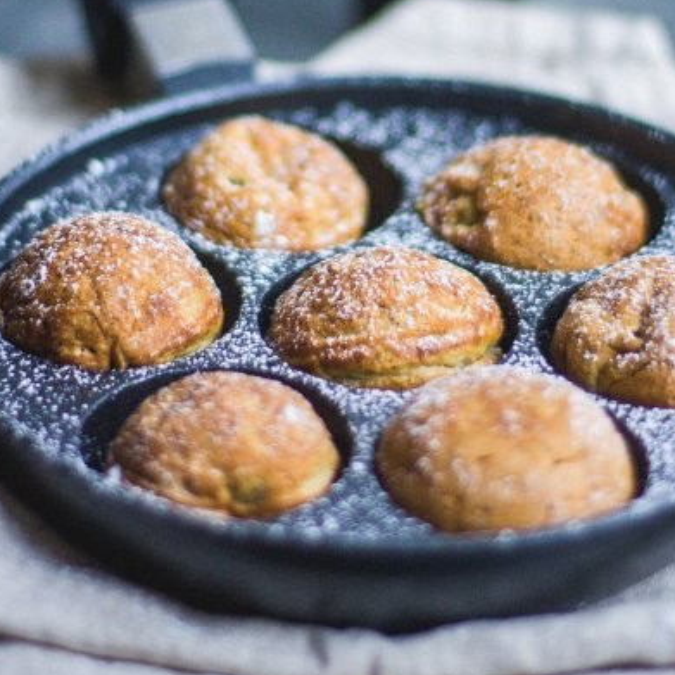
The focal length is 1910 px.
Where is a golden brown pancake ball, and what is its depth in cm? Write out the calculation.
Pixel: (504, 453)
Edges: (380, 446), (632, 460)
Size in pixels = sqrt((632 - 380)**2 + (460 - 446)**2) = 252 px
Actual size ~ 6.0 cm
Distance = focal length * actual size / size in pixels = 1910 * 6.0 / 252 = 45.5 cm
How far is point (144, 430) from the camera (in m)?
0.468
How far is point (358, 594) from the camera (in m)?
0.438
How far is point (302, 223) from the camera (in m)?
0.562
